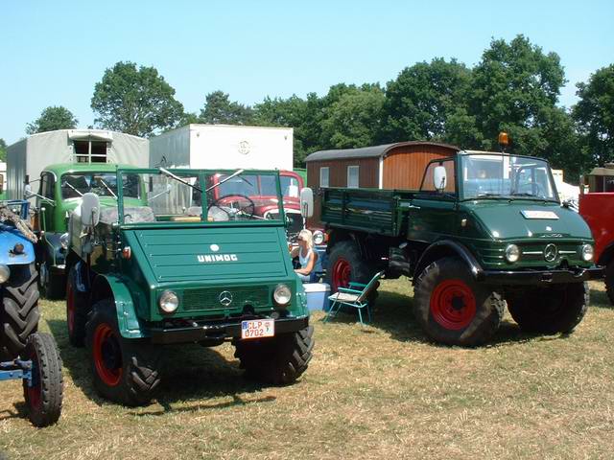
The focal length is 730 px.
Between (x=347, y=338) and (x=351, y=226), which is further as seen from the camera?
(x=351, y=226)

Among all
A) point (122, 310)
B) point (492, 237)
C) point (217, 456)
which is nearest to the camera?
point (217, 456)

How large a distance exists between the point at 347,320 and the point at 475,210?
2.57 meters

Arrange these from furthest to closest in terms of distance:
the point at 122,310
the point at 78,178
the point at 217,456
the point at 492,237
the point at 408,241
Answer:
the point at 78,178
the point at 408,241
the point at 492,237
the point at 122,310
the point at 217,456

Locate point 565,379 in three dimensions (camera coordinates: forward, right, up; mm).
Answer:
(6824, 2413, -1392)

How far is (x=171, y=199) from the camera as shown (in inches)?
260

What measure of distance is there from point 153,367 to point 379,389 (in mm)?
2047

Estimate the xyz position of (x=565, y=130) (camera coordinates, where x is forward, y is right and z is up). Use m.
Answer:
(40.91, 14.46, 5.55)

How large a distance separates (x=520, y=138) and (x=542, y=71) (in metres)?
6.42

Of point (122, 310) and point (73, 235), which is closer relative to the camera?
point (122, 310)

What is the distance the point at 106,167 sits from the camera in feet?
40.0

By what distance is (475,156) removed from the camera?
8734mm

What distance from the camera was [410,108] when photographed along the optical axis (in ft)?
176

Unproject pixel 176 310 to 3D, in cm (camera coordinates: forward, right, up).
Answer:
(559, -100, -62)

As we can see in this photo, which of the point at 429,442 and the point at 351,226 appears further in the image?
the point at 351,226

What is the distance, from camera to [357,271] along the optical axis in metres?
10.2

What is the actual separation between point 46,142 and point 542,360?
38.9ft

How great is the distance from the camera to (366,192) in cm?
1018

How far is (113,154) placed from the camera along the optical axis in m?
15.8

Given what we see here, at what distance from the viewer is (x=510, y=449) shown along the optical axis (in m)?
4.98

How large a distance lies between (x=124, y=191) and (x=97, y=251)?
0.71m

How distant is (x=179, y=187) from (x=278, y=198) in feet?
3.00

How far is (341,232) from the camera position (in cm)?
1105
